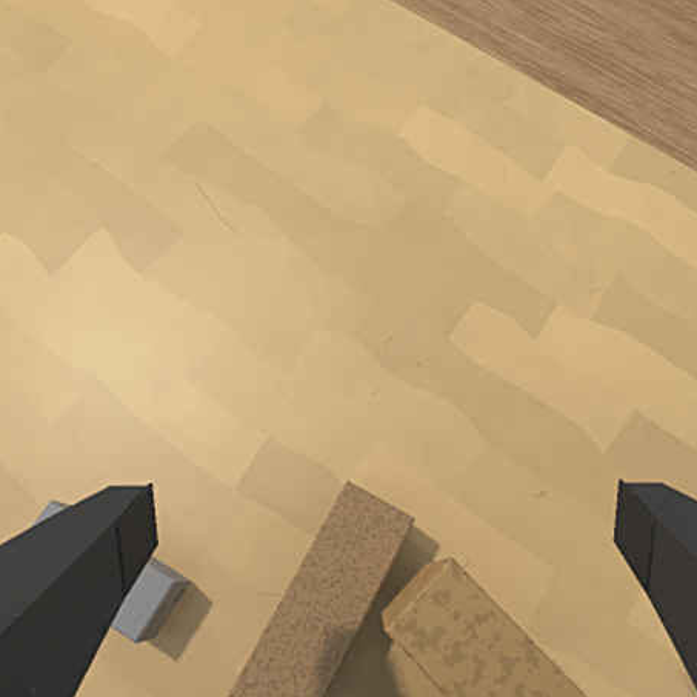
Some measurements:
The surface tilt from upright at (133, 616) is 90 degrees.
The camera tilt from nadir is 19 degrees.
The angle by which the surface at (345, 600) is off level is 0 degrees.
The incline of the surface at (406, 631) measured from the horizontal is 0 degrees.
